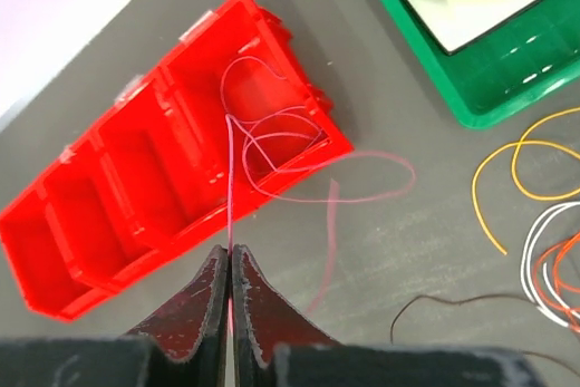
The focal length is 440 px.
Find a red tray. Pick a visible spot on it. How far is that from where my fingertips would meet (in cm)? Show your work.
Where the fingertips would meet: pixel (230, 252), depth ~ 14.9 cm
Red tray: pixel (134, 194), depth ~ 50.0 cm
Forward = object depth - fingertip depth = 50.0 - 14.9 = 35.1 cm
Right of the fingertips ~ -11.9 cm
Down from the fingertips ~ -1.9 cm
Distance = sqrt(forward**2 + right**2 + down**2) = sqrt(35.1**2 + (-11.9)**2 + (-1.9)**2) = 37.1 cm
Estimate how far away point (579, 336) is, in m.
0.366
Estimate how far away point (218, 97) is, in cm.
50.3
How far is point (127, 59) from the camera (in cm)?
58.0
